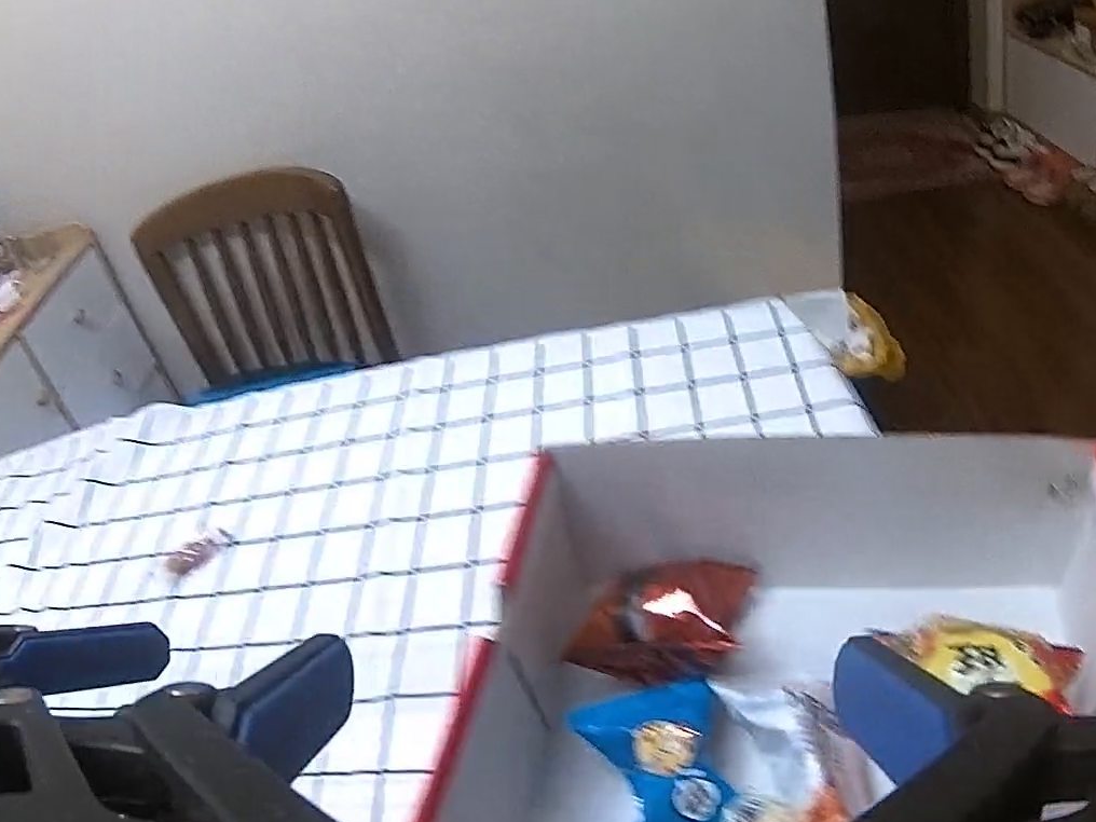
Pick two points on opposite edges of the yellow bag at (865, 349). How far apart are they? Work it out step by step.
Real size ≈ 19.1 cm
Edge pixels: (819, 292), (890, 380)
Size in the image = sqrt((890 - 819)^2 + (380 - 292)^2) = 113 px
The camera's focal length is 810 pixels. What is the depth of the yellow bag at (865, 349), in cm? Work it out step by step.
Depth = focal length * real size / size in the image = 810 * 19.1 / 113 = 136.9 cm
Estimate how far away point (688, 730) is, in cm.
32.5
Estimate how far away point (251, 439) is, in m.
0.62
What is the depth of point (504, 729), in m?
0.32
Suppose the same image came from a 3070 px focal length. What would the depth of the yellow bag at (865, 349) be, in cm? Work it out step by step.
Depth = focal length * real size / size in the image = 3070 * 19.1 / 113 = 518.9 cm
